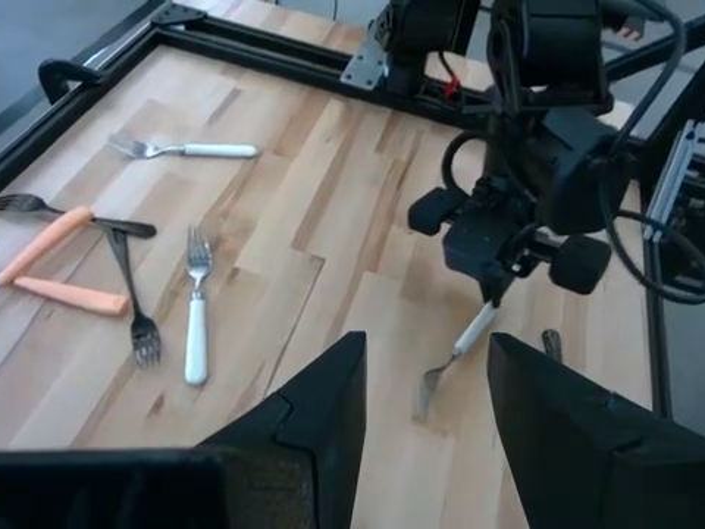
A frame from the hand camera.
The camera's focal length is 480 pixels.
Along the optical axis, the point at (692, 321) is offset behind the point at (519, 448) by one hundred forty-six centimetres.
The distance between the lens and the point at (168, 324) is forty-seven centimetres.
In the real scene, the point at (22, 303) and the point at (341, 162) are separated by thirty-seven centimetres, point to point.
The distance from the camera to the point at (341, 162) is sixty-one centimetres.
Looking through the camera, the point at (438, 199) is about fifty-one centimetres away.
